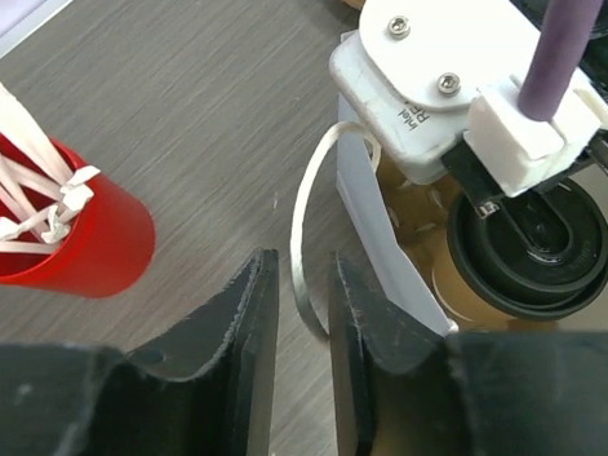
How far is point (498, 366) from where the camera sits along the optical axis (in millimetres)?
34

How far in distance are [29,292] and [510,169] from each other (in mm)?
491

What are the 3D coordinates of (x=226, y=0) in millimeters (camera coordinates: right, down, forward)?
(-85, -249, 541)

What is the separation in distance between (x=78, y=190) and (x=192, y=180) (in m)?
0.215

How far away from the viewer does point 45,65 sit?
1.748 ft

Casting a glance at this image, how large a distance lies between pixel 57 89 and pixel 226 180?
0.688 feet

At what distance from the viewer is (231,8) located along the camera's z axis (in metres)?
0.538

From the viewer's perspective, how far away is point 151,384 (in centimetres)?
3.8

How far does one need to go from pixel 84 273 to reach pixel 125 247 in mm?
46

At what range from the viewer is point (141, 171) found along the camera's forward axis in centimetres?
50.3

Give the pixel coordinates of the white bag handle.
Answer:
(301, 190)

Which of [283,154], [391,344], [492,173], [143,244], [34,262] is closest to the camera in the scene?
[391,344]

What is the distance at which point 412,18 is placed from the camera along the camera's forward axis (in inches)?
4.88

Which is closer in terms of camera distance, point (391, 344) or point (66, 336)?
point (391, 344)

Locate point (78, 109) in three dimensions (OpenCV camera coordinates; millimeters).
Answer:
(-234, -123, 520)

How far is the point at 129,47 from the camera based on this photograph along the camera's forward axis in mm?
533

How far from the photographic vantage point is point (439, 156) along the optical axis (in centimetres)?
12.2

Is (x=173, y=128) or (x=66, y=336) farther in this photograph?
(x=173, y=128)
